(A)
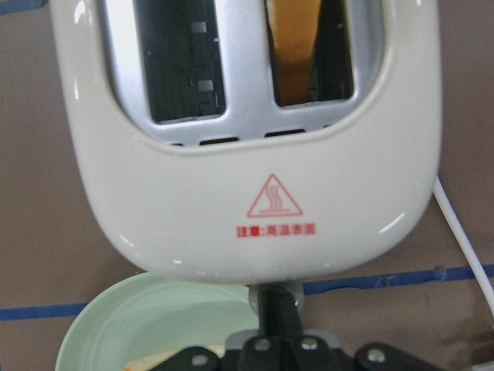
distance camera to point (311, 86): 13.8 centimetres.
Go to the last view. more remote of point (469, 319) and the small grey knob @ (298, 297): Point (469, 319).
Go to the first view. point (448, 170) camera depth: 26.2 centimetres.
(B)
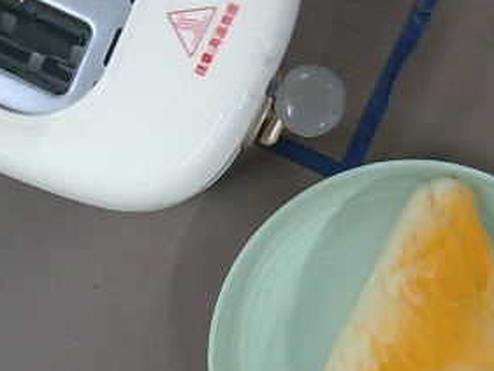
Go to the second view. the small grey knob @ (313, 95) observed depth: 28.7 centimetres.
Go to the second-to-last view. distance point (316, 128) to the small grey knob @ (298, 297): 8.1 centimetres.
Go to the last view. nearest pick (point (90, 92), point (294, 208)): Point (90, 92).
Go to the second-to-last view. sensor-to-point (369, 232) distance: 11.5 centimetres.
